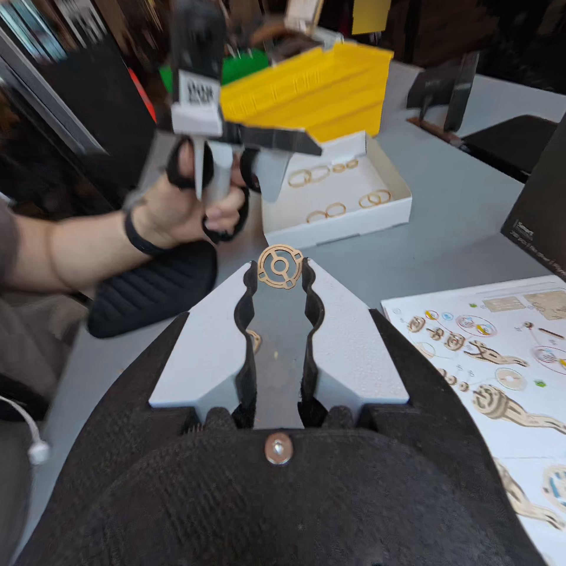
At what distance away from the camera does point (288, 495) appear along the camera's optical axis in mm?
44

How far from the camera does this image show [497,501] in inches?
1.81

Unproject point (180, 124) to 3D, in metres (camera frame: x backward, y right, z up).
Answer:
(-0.155, -0.067, 0.103)

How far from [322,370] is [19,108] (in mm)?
777

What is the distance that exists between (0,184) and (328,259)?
805mm

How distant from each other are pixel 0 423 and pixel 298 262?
1.052 ft

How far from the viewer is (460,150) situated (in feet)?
1.120

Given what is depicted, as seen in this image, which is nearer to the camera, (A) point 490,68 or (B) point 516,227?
(B) point 516,227

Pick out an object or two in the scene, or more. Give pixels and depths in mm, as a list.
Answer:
- open instruction booklet [474, 352]: 172 mm
- white tray [337, 228]: 278 mm
- yellow bin [306, 92]: 336 mm

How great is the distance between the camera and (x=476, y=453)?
0.053m

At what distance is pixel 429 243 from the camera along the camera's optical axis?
0.253 metres

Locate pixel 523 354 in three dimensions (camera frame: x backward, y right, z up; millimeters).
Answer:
(-163, 165, -49)

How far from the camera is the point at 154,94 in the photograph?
3.418m

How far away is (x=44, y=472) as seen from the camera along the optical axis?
0.717ft

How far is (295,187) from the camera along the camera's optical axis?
15.18 inches

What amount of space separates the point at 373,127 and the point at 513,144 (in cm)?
19.2

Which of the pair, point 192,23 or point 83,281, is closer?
point 192,23

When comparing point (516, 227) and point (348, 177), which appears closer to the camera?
point (516, 227)
